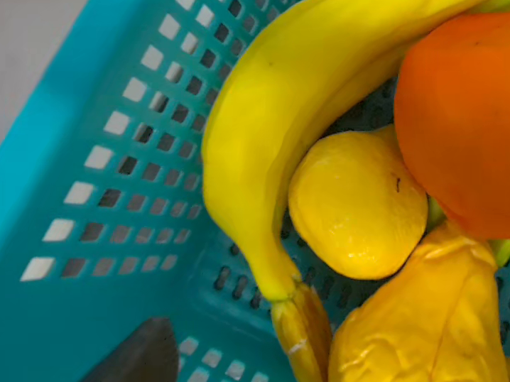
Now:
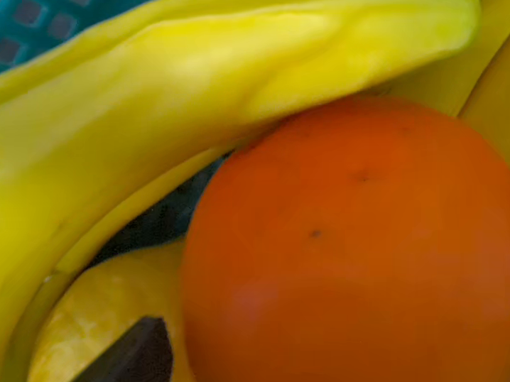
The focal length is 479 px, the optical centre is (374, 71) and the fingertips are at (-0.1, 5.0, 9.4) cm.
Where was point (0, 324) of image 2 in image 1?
[288, 149]
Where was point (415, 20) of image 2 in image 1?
out of view
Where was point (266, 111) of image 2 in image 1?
[436, 9]
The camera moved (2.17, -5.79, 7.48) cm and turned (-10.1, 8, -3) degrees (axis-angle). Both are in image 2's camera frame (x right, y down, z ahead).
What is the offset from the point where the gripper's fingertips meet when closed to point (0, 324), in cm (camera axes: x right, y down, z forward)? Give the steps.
Same point in image 1: (288, 149)
Lens distortion: small
With the camera's turn undone = (288, 149) rotated by (10.1, -8, 3) degrees = (216, 59)
Shift in y = 59 - 324 = -265 px
Pixels from centre = 59 - 71 = -12 px
Depth = (focal length · move down - pixels from centre · move ahead) / shift = (479 · (-5.79) - (-12) · 7.48) / (-265) = (-2773.41 - (-89.76)) / (-265) = -2683.65 / (-265) = 10.1 cm
Right of the camera ≈ -7.9 cm
Down from the camera ≈ 5.0 cm
Offset = (right, down, depth) - fingertips = (-7.9, 5.0, 10.1) - (-0.1, 5.0, 9.4) = (-7.8, 0.0, 0.7) cm
Between the fingers? no
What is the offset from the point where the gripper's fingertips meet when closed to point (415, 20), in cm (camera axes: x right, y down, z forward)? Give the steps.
Same point in image 1: out of view, so can't triangulate
Depth ≈ 8.9 cm
Right of the camera = (x - centre x) · depth / focal length = (415 - 374) · 8.9 / 479 = 0.8 cm
Down from the camera = (y - centre y) · depth / focal length = (20 - 71) · 8.9 / 479 = -0.9 cm
Offset = (right, down, depth) - fingertips = (0.8, -0.9, 8.9) - (-0.1, 5.0, 9.4) = (0.9, -5.9, -0.5) cm
Between the fingers? no
